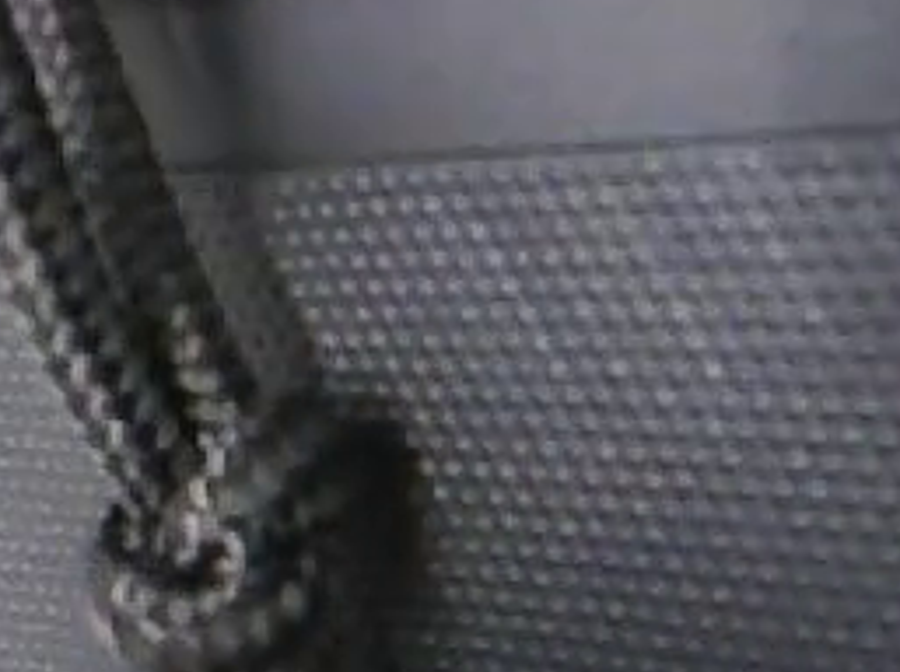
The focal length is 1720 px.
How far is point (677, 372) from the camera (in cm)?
9.9
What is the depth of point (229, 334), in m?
0.11
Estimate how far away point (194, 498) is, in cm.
11.3
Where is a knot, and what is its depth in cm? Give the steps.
Position in the image: (215, 589)
Edges: (196, 476), (302, 653)
Apparent span = √((302 − 196)² + (653 − 476)²) = 206 px
True span ≈ 1.4 cm
Distance = focal length × true span ÷ apparent span = 1720 × 1.4 ÷ 206 = 11.7 cm
